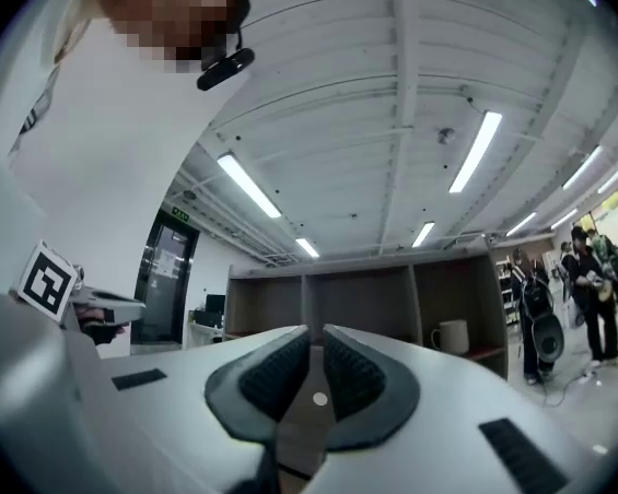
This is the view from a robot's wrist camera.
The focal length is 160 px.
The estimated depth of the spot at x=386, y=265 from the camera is 0.4 m.
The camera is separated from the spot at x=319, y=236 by 4.0 m.
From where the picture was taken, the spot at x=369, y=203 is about 2.8 m away.
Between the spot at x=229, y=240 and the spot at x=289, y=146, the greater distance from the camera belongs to the spot at x=229, y=240.
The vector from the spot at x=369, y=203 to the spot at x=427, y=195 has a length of 1.0 m.
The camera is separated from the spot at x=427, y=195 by 2.4 m.
